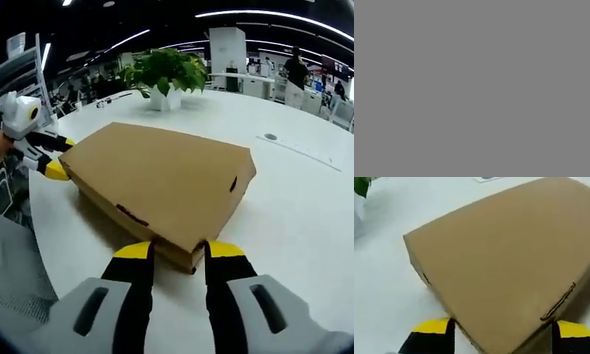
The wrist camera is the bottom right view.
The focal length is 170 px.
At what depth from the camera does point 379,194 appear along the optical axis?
55.0cm

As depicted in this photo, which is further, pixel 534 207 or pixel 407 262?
pixel 407 262

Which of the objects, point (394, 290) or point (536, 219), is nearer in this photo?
point (536, 219)

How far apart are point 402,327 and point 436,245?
0.436 feet

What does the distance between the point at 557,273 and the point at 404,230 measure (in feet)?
1.09

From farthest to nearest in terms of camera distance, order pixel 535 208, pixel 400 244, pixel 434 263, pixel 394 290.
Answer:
pixel 400 244
pixel 394 290
pixel 535 208
pixel 434 263

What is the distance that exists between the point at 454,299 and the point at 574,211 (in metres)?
0.16

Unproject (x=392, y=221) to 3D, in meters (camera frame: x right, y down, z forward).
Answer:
(-0.211, -0.104, 0.383)

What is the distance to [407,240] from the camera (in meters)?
0.16

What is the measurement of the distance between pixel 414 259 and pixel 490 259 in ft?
0.24

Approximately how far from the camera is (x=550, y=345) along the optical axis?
0.515 feet

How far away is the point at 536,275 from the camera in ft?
0.35

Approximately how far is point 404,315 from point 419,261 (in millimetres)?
116

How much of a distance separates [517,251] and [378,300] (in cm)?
22.8

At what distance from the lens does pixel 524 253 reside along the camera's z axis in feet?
0.39

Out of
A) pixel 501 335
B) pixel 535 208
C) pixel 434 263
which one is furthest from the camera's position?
pixel 535 208

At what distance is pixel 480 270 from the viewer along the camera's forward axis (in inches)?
4.62

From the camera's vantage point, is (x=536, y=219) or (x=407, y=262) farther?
(x=407, y=262)

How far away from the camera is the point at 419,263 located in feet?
0.45

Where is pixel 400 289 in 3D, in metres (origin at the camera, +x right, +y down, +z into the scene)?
(-0.112, 0.039, 0.242)

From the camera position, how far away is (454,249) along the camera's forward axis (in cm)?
13.5

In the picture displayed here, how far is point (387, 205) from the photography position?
0.46 meters

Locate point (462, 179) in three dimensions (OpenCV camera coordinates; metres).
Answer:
(-0.044, -0.291, 0.513)
